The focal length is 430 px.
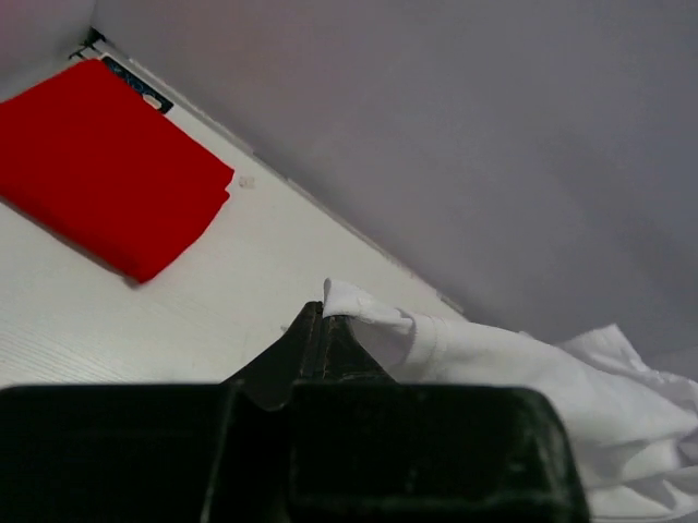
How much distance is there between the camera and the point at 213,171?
0.60m

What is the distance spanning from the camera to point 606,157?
24.23 inches

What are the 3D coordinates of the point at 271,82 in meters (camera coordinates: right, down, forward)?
(-0.106, -0.279, 0.647)

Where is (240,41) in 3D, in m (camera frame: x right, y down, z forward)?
(-0.144, -0.323, 0.612)

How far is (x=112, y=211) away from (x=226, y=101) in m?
0.29

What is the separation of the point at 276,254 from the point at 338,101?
250mm

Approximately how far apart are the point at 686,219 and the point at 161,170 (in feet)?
2.55

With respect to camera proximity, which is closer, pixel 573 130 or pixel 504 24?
pixel 504 24

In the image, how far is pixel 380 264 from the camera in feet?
2.62

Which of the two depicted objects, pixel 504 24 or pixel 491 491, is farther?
pixel 504 24

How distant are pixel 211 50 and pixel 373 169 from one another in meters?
0.31

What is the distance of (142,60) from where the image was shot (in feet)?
2.19

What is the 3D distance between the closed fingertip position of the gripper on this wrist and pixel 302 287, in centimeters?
51.1

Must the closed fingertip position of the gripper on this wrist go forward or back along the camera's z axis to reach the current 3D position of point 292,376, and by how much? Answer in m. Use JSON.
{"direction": "back", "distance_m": 0.064}

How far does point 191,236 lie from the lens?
556 mm

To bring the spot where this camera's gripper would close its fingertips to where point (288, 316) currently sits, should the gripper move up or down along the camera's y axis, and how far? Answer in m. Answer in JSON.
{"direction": "down", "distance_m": 0.056}

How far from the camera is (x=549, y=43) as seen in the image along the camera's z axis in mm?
527

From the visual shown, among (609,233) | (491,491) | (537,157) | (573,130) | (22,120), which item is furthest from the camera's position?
(609,233)

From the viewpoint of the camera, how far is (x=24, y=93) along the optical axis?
494mm

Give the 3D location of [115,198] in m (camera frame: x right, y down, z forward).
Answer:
(-0.268, -0.079, 0.505)

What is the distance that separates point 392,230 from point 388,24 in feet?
1.18

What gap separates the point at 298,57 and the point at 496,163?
0.34 m

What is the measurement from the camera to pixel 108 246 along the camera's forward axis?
47.9cm

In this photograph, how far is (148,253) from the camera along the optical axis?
19.72 inches

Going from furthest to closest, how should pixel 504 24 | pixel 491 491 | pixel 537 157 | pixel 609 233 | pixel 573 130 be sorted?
pixel 609 233 → pixel 537 157 → pixel 573 130 → pixel 504 24 → pixel 491 491

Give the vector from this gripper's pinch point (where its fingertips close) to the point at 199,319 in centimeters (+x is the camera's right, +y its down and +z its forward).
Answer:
(-17.0, 5.0, 38.1)

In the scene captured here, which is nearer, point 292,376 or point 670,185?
point 292,376
